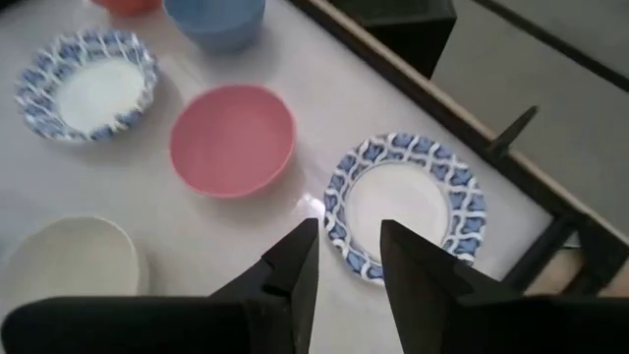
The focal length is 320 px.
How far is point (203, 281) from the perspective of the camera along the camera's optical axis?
362 mm

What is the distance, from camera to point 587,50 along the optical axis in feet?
5.351

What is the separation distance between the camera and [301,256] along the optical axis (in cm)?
7.5

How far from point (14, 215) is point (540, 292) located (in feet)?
2.078

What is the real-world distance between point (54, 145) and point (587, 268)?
0.679 metres

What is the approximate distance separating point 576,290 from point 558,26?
6.339 ft

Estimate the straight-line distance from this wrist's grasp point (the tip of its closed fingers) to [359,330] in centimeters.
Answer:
27.2

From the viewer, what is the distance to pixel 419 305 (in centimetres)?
7.3

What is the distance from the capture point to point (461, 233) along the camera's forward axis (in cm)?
36.2

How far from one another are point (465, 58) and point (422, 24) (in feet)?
2.654

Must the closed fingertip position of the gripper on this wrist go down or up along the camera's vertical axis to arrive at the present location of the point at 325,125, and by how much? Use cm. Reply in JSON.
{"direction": "up", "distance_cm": 9.1}

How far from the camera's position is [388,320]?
34.1 cm

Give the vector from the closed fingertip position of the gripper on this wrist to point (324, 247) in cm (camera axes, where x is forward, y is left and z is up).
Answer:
(26.3, 0.0, -6.2)

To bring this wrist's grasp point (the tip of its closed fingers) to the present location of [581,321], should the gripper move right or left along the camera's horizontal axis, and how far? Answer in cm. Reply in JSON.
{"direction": "right", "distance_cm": 1.9}

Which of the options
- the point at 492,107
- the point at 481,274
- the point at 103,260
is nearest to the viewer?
the point at 481,274

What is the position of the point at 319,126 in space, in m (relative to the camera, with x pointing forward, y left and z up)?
(0.432, -0.005, 0.071)

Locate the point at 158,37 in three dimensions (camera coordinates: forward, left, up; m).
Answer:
(0.492, 0.246, 0.220)

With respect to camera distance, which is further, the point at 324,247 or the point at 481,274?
the point at 324,247

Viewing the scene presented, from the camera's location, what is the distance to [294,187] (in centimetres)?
40.3

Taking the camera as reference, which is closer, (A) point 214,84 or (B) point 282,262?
(B) point 282,262

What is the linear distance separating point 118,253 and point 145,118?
18.8 cm

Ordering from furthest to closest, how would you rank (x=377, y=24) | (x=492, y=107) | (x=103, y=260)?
(x=492, y=107) > (x=377, y=24) > (x=103, y=260)

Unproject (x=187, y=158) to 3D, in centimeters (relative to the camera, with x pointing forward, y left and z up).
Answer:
(36.5, 14.8, 2.3)

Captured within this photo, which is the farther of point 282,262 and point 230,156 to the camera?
point 230,156

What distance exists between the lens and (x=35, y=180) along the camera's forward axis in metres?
0.413

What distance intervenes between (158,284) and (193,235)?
6.5 cm

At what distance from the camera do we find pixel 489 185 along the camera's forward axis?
39.3 cm
